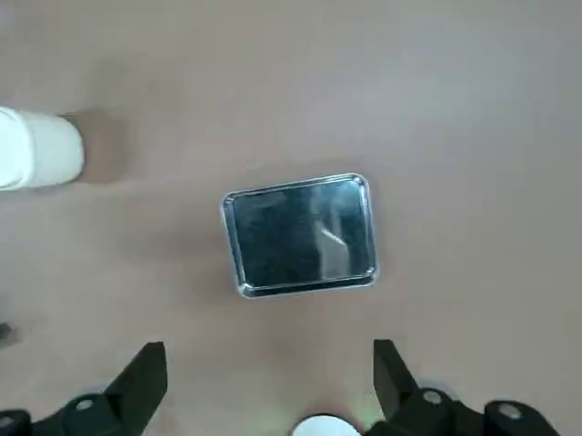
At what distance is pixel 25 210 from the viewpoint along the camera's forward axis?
0.708 m

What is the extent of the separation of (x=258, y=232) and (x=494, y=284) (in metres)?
0.432

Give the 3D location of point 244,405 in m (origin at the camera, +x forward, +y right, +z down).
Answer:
(0.728, -0.100, 0.387)

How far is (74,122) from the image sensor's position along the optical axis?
0.664 meters

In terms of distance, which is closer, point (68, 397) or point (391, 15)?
point (391, 15)

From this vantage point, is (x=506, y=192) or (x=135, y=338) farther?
(x=135, y=338)

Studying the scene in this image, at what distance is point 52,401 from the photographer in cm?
78.3

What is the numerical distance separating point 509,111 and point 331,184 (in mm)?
313

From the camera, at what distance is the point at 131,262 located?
700mm

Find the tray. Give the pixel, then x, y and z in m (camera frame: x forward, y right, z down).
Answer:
(300, 234), at (0.642, 0.015, 0.028)

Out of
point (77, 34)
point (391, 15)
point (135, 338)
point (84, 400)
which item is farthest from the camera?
point (135, 338)

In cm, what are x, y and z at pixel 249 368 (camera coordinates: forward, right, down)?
(71.1, -8.6, 30.2)

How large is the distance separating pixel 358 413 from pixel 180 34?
0.790 m

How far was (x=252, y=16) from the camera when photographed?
0.594 metres

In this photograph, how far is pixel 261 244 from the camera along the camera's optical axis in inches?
25.72

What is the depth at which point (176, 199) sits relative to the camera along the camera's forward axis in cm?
66.6

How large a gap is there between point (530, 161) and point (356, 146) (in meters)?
0.287

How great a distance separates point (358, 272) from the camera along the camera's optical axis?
2.105 ft
